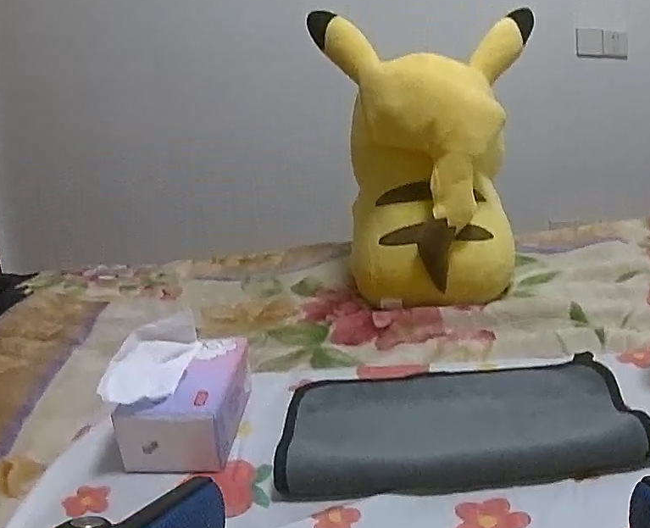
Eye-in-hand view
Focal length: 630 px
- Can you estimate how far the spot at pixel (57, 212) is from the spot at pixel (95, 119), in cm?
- 32.0 centimeters
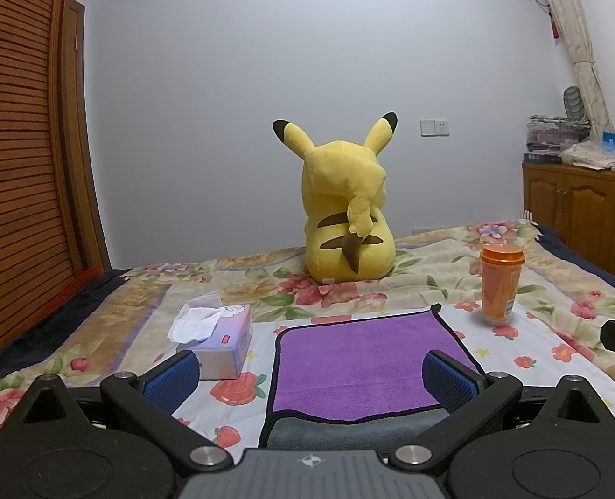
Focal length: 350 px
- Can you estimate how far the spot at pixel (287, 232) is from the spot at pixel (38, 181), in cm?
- 131.7 centimeters
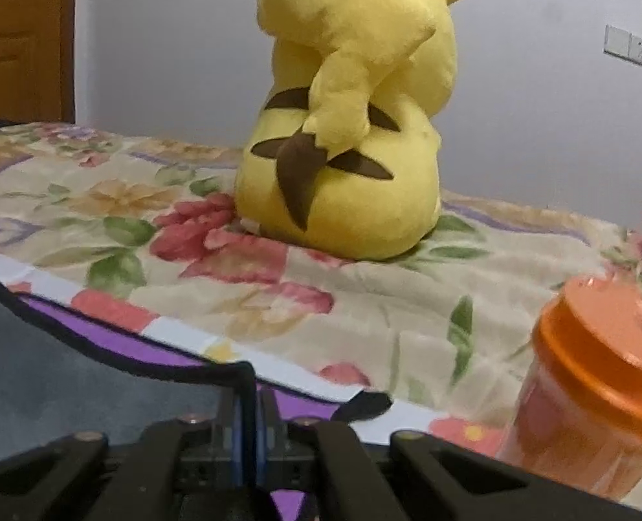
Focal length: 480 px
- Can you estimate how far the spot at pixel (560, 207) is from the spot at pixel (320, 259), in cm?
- 119.5 centimeters
